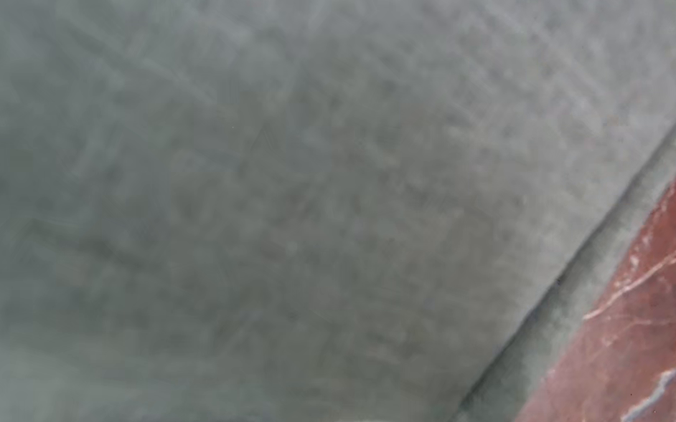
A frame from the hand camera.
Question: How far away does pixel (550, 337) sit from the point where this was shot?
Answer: 112 millimeters

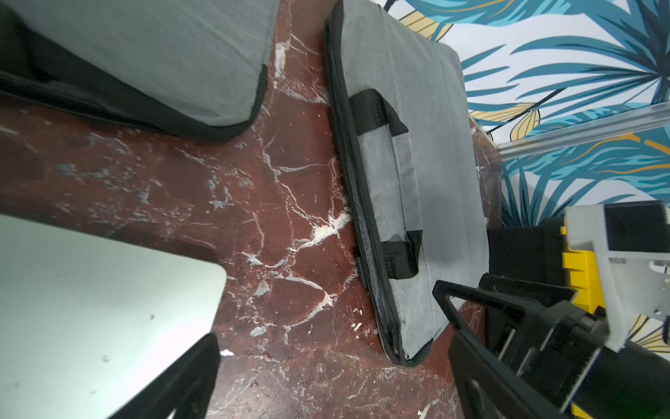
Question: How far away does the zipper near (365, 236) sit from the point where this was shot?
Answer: 246 millimeters

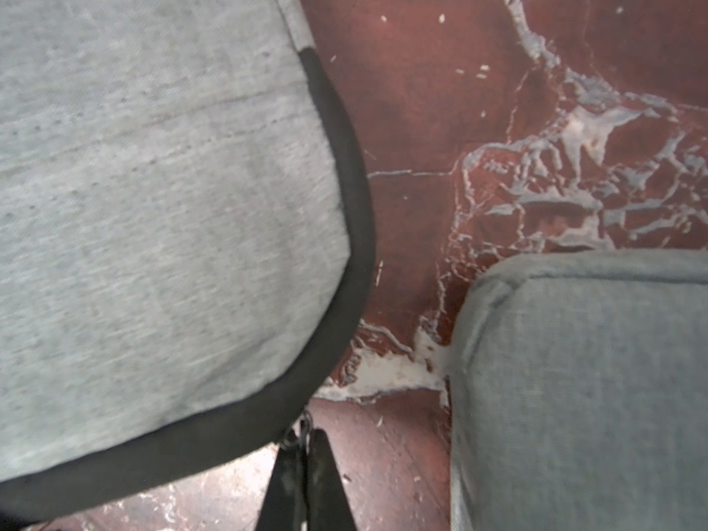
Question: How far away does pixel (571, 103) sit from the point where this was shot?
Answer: 125 millimeters

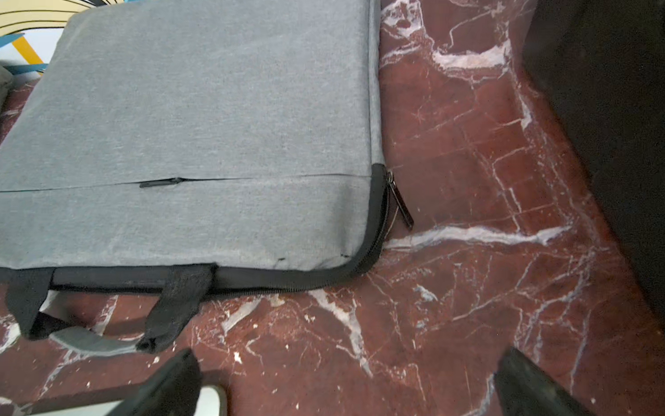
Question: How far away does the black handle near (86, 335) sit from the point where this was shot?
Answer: 245 millimeters

